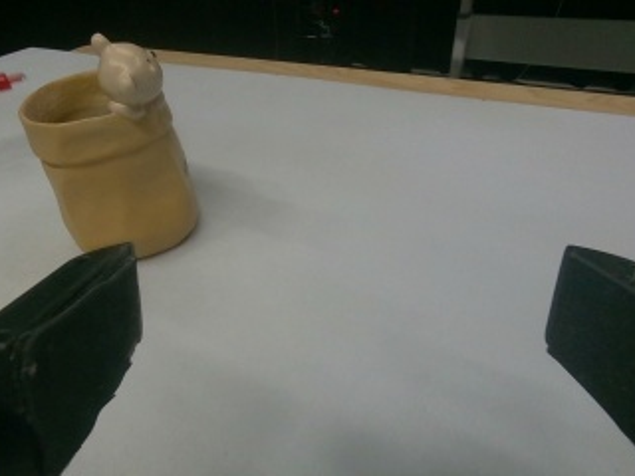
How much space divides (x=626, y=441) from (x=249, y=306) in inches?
5.84

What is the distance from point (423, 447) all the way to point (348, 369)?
0.127 feet

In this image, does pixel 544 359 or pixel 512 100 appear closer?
pixel 544 359

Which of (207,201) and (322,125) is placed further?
(322,125)

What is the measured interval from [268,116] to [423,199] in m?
0.17

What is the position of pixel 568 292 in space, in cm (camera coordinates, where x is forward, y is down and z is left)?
(8.2, 1.0, -4.7)

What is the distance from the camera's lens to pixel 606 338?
7.5 centimetres

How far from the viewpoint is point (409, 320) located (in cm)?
19.0

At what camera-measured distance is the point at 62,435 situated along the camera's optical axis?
6.0 cm

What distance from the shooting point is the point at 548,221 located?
9.38 inches

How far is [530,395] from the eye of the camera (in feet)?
0.53

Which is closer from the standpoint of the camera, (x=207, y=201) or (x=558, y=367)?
(x=558, y=367)

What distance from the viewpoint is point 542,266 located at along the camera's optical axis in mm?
212

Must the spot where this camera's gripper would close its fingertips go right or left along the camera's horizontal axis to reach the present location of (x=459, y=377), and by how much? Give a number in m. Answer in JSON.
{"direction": "right", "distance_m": 0.050}

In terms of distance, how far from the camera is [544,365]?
0.557ft

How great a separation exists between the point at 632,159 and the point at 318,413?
10.42 inches

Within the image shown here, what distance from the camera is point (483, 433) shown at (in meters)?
0.15

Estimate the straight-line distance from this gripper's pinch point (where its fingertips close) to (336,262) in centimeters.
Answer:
10.7

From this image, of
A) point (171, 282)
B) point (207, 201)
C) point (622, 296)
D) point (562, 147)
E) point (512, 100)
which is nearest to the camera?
point (622, 296)

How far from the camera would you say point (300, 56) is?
5.660 feet

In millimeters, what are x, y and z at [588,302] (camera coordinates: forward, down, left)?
(78, 11, -48)

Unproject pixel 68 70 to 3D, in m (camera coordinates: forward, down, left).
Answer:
(0.492, -0.198, 0.293)

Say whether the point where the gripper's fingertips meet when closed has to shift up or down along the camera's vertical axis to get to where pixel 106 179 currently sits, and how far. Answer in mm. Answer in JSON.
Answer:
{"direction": "up", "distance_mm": 34}

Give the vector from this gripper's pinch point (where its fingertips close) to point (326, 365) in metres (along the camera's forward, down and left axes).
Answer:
(0.060, 0.045, 0.000)

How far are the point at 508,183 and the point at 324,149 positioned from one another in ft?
0.41

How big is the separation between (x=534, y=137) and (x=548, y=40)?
1.45m

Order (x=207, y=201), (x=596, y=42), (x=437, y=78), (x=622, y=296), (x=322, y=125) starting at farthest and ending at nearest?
(x=596, y=42) > (x=437, y=78) > (x=322, y=125) > (x=207, y=201) > (x=622, y=296)
